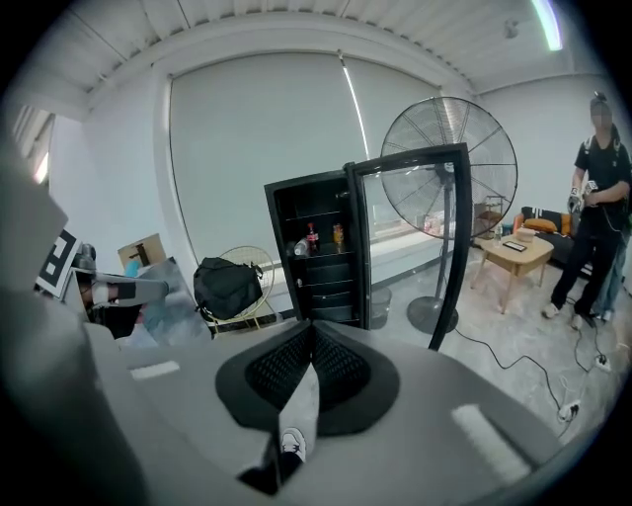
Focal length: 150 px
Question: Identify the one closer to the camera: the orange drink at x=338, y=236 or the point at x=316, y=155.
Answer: the orange drink at x=338, y=236

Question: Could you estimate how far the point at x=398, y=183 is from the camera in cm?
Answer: approx. 44.1 centimetres

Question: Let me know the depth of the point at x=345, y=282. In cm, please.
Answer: approx. 97.4 centimetres

